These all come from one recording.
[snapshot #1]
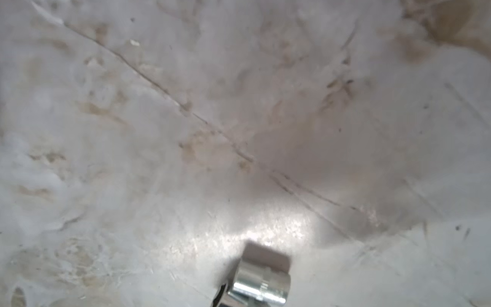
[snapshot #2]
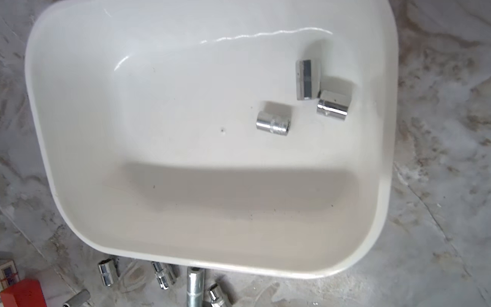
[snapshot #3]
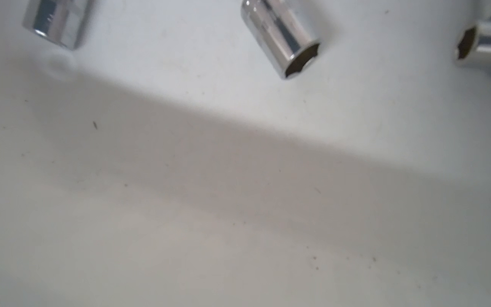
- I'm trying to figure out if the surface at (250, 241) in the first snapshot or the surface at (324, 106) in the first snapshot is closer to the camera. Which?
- The surface at (324, 106) in the first snapshot.
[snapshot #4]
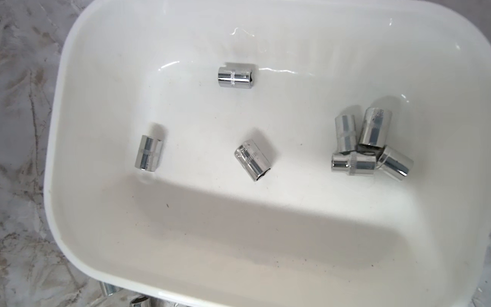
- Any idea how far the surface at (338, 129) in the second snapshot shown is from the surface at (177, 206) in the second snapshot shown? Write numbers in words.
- Sixteen centimetres.
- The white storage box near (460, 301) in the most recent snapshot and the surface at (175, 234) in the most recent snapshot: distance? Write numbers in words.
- Nineteen centimetres.
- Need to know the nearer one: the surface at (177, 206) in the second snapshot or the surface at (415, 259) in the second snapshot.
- The surface at (415, 259) in the second snapshot.
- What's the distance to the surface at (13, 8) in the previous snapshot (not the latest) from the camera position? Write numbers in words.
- Twelve centimetres.
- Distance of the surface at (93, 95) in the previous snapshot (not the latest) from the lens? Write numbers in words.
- Eleven centimetres.
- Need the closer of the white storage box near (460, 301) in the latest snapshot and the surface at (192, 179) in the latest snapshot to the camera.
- The white storage box near (460, 301) in the latest snapshot.
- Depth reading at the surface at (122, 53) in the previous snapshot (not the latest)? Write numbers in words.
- Eleven centimetres.
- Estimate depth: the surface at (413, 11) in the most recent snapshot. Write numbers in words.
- Twelve centimetres.
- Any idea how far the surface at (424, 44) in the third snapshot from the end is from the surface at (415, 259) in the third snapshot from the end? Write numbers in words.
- Fifteen centimetres.
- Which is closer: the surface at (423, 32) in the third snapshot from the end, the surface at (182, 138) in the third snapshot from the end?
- The surface at (423, 32) in the third snapshot from the end.
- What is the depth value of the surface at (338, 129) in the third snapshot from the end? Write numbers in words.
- Nineteen centimetres.
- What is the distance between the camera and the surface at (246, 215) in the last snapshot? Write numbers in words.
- Twenty centimetres.
